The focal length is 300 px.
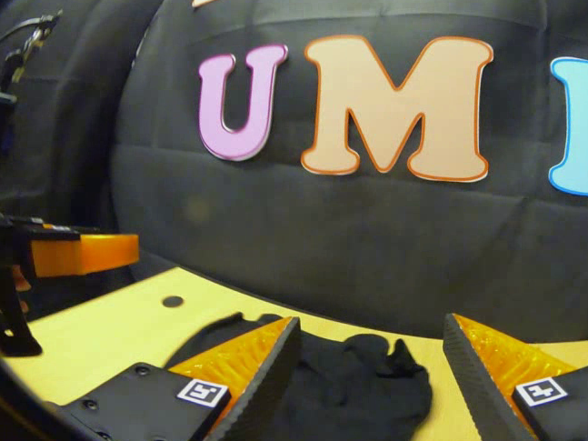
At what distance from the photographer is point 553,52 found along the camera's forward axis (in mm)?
309

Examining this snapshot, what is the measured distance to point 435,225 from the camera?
1.572 feet

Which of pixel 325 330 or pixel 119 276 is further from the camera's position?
pixel 119 276

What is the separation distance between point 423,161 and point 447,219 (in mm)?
123

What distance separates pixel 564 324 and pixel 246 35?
1009mm

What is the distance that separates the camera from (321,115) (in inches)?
21.33

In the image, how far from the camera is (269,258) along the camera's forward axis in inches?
26.14

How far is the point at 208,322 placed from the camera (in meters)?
0.54

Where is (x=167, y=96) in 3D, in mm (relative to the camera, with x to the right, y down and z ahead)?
(-371, -371, 714)

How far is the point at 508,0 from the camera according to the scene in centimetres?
32.1

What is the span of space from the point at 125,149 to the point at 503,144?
998 millimetres

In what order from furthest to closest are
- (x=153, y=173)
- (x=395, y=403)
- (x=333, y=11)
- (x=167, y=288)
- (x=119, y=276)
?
(x=119, y=276), (x=153, y=173), (x=167, y=288), (x=333, y=11), (x=395, y=403)

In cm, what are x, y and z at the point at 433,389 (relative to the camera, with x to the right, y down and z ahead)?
(18.9, 29.5, 34.8)

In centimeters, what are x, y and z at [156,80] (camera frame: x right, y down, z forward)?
(-44.4, -45.5, 74.4)

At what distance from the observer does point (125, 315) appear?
520 mm

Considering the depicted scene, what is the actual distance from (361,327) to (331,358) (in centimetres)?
15.8

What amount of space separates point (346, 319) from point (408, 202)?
309 mm

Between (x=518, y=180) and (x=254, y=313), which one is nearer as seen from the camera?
(x=518, y=180)

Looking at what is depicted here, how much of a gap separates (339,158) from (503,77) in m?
0.35

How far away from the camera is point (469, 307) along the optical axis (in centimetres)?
46.5

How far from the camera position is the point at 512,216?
408 mm

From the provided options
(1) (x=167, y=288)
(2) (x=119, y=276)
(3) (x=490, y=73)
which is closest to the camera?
(3) (x=490, y=73)
